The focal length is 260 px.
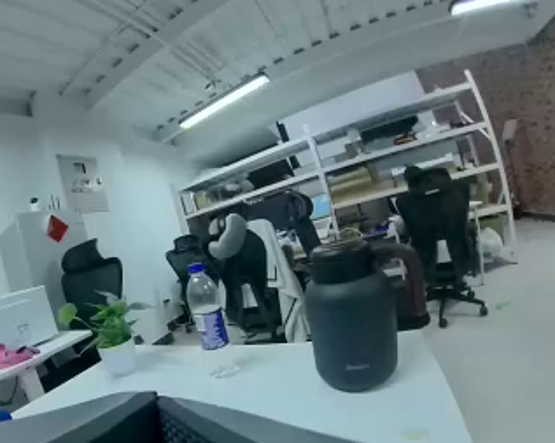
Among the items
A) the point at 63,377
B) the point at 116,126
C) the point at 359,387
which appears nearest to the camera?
the point at 359,387

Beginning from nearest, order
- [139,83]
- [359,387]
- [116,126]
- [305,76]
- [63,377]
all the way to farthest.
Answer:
[359,387] → [63,377] → [139,83] → [116,126] → [305,76]

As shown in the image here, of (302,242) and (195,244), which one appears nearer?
(302,242)

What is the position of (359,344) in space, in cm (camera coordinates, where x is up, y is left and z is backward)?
(-17.2, -13.0, -38.6)

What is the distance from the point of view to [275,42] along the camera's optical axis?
303.4 cm

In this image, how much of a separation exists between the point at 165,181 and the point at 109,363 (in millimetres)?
3616

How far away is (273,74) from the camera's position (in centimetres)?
349.8

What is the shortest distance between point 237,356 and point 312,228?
114.9 cm

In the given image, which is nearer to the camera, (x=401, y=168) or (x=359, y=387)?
(x=359, y=387)

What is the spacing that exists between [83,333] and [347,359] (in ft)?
3.670

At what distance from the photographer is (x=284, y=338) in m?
1.902

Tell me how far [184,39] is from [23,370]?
3.026m

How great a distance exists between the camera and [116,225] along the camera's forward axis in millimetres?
2363

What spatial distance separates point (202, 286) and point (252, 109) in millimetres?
3979

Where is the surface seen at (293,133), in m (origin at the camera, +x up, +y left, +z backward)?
(1.895, -0.398, -6.024)

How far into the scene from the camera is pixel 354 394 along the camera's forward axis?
0.389 meters

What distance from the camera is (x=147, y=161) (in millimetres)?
3469

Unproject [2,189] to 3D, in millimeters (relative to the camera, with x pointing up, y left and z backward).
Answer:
(380, 2206, -1406)

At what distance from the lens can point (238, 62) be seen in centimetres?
314.8

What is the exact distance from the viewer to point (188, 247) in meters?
2.772

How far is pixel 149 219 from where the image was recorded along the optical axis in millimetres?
3152

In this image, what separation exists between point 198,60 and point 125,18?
1.274 metres

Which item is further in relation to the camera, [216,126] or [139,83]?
[216,126]
